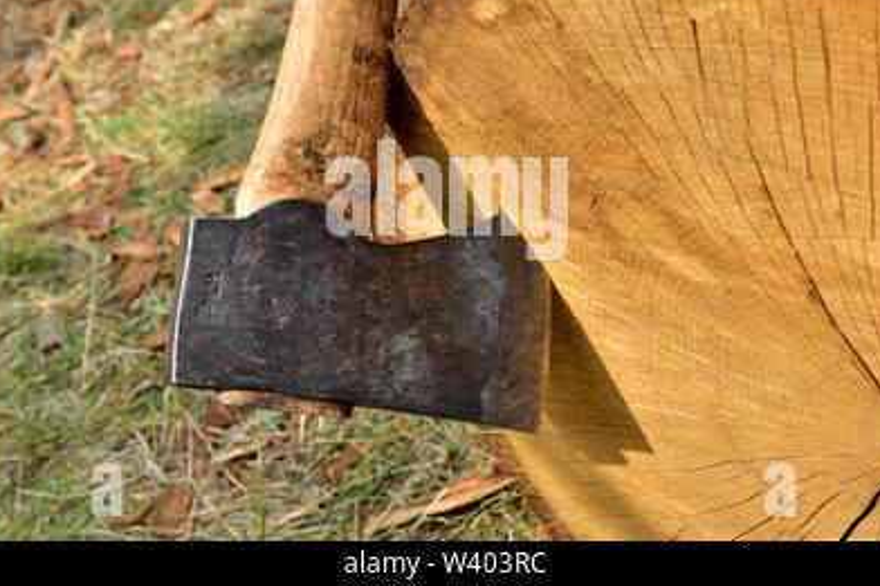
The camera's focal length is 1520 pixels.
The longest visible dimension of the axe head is 15 cm.
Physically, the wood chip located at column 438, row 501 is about 9 cm in length.
